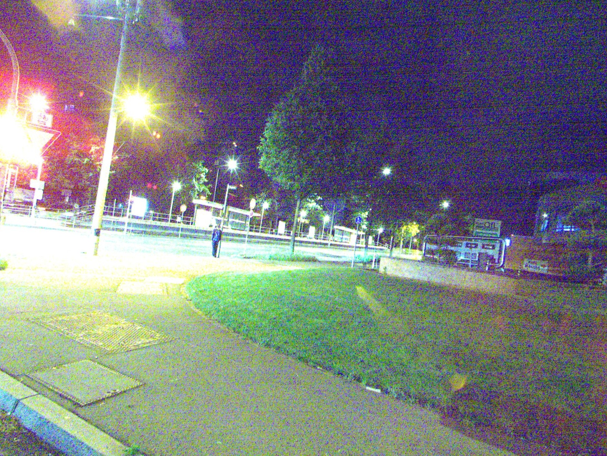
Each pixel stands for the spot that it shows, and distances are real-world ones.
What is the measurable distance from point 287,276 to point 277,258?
13256mm

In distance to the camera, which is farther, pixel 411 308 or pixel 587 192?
pixel 587 192

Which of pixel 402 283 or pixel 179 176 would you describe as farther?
pixel 179 176

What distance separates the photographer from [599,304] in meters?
8.38

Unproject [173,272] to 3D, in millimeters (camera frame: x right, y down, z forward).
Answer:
(-3762, 1233, 10567)

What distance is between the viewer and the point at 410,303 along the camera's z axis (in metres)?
6.37

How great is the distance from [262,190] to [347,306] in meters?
67.1

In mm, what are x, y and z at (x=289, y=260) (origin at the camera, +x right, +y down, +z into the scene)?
(-891, 1904, 22760)

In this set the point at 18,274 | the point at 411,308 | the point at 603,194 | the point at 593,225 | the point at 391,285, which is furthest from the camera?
the point at 603,194

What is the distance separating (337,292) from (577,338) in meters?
3.56

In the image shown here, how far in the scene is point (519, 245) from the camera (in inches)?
2294

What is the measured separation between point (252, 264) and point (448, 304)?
38.1 ft

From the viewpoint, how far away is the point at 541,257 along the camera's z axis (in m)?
56.9

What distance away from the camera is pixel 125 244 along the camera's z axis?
20104 mm

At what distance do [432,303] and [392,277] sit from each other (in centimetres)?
198

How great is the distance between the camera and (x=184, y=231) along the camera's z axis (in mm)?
42782

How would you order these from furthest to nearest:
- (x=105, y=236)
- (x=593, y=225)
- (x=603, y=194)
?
(x=603, y=194), (x=105, y=236), (x=593, y=225)

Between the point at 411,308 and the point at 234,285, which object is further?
the point at 234,285

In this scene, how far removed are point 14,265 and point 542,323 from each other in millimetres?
11186

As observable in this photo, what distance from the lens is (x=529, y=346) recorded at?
16.6 feet

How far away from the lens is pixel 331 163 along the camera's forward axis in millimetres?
23907

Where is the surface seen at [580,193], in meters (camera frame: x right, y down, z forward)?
(33.33, -3.90, 47.00)

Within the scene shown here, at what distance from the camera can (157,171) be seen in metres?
53.1
